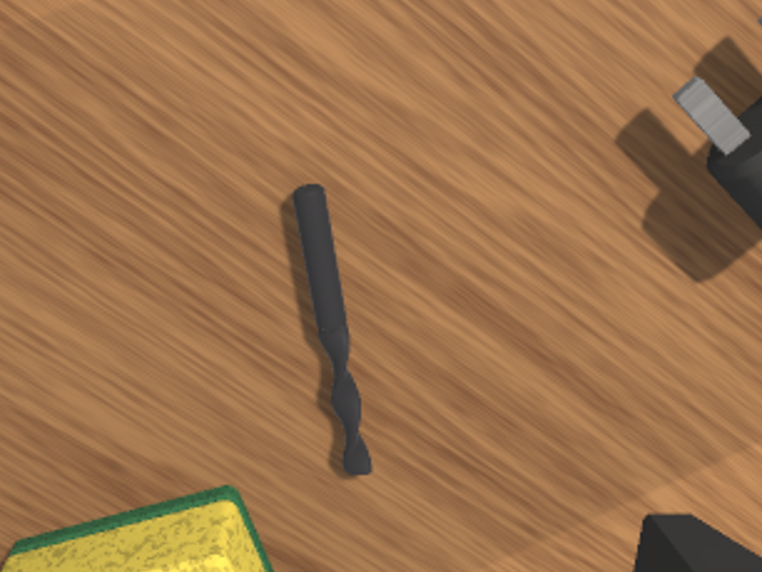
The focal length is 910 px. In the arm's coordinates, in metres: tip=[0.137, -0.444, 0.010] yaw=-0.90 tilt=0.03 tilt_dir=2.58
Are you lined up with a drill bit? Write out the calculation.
Drill bit: at (329, 317)
Where the gripper would land: (306, 298)
Gap right in the image ≈ 0.005 m
Gap up in the image ≈ -0.002 m
Image right, in the arm's axes = (cos(yaw), sin(yaw)) = (cos(-0.90), sin(-0.90)) = (0.622, -0.783)
Image up, in the arm's axes = (-sin(yaw), cos(yaw)) = (0.783, 0.622)
Move = gap right × image right + gap up × image up = 0.005 × (0.622, -0.783) + (-0.002) × (0.783, 0.622) = (0.002, -0.005) m
Target = tip + move = (0.137, -0.444) + (0.002, -0.005) = (0.139, -0.449) m
Distance to move = √(0.002² + (-0.005)²) = 0.005 m
Lined up (within 0.02 m)? 0.005 < 0.02, so yes
